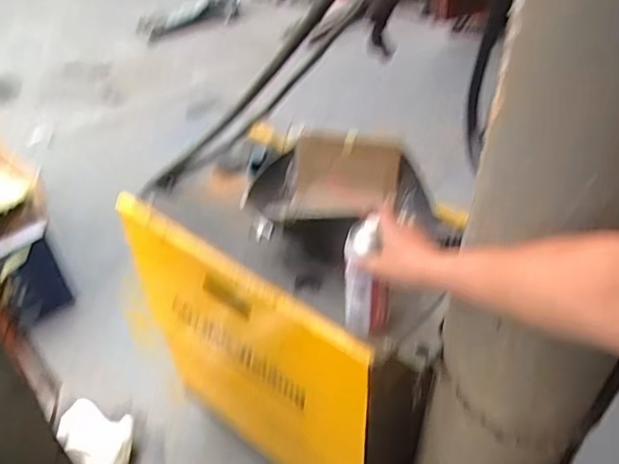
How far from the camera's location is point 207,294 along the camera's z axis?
0.94 metres

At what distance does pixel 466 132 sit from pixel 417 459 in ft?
1.75

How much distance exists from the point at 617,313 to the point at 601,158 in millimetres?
142

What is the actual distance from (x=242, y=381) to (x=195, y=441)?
1.299ft

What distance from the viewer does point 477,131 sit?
83.9cm

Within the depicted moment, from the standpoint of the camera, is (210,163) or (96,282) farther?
(96,282)

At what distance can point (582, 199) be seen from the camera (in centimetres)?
49.1

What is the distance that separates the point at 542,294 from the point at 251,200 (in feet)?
2.22

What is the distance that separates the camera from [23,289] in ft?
5.33

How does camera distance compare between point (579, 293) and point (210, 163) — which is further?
point (210, 163)

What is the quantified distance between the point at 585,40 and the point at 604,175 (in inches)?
4.64

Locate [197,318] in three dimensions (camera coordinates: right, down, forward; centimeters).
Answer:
(-21.7, 16.6, 106.8)

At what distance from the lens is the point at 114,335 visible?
6.132 ft

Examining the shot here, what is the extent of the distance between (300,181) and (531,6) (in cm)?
60.4

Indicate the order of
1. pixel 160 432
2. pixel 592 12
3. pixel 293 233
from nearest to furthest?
pixel 592 12, pixel 293 233, pixel 160 432

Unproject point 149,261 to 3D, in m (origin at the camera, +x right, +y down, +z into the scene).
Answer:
(-0.306, 0.056, 1.053)

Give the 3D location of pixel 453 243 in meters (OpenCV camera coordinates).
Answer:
(0.245, 0.019, 0.945)

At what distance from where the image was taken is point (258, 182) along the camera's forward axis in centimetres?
104.0

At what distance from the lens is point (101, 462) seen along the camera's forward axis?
4.345ft

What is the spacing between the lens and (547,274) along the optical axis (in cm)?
45.0

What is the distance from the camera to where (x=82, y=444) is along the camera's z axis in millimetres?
1326

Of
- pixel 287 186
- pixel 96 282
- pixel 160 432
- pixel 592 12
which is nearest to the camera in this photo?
pixel 592 12

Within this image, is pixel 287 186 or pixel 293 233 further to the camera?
pixel 287 186
